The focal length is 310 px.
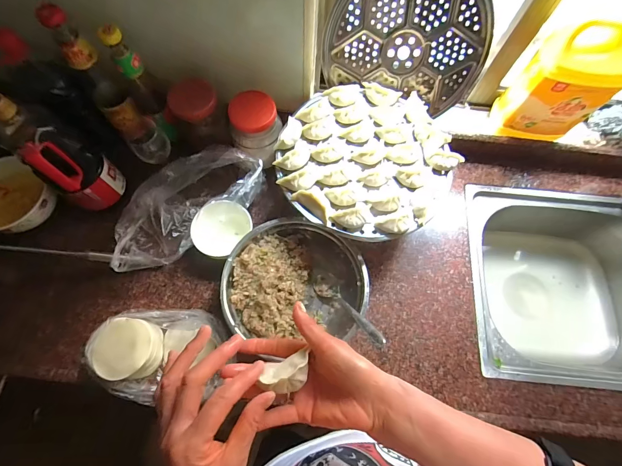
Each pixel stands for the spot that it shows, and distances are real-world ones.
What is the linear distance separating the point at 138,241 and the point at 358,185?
42.8 centimetres

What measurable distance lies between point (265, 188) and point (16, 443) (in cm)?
70.6

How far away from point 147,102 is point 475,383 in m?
0.784

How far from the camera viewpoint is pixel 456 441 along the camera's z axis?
281mm

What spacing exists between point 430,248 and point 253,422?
471 millimetres

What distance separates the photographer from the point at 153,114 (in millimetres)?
604

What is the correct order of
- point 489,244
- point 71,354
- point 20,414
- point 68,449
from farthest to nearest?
point 489,244 → point 68,449 → point 20,414 → point 71,354

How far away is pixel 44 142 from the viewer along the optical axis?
1.519 ft

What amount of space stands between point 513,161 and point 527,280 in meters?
0.301

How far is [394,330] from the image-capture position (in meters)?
0.571

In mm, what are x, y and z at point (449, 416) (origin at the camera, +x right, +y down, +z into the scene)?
(131, 174, 297)

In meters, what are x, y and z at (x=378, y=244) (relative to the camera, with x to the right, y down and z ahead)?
(0.135, 0.023, 0.626)

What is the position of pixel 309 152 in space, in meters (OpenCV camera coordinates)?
(-0.004, -0.139, 0.542)

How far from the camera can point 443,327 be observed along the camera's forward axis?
1.885ft

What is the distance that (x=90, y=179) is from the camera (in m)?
0.549

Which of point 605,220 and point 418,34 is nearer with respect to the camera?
point 418,34

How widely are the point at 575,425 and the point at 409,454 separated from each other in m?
0.439

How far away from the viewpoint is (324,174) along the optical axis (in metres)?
0.527

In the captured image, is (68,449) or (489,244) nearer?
(68,449)

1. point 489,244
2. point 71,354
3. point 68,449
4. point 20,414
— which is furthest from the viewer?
point 489,244

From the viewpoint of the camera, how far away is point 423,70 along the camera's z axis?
601mm

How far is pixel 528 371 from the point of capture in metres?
0.563

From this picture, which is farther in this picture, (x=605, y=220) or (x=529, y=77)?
(x=605, y=220)
